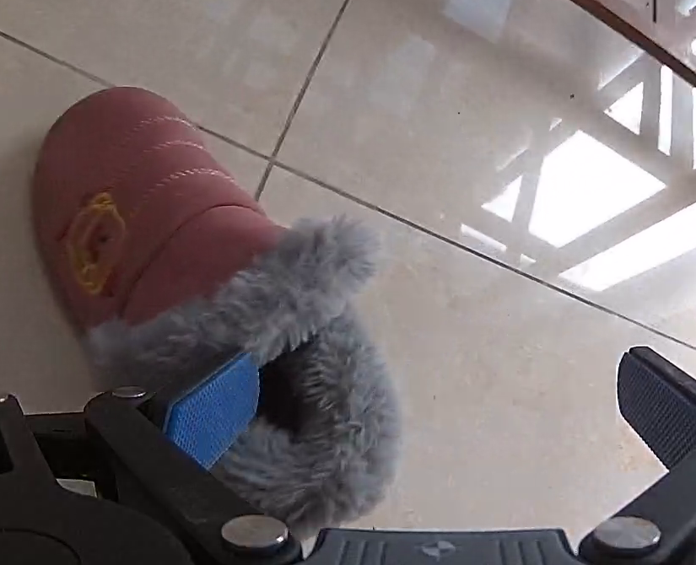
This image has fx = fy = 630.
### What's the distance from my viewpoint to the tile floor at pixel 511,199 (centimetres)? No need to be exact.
About 35 cm.

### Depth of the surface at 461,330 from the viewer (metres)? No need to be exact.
0.32 m, roughly.

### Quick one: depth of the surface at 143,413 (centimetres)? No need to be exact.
I'd say 10 cm.

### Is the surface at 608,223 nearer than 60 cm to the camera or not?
Yes.

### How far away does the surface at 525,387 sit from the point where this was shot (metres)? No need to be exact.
About 0.32 m from the camera.

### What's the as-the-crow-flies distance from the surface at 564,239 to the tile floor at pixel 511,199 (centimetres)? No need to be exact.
Best guess: 4 cm.

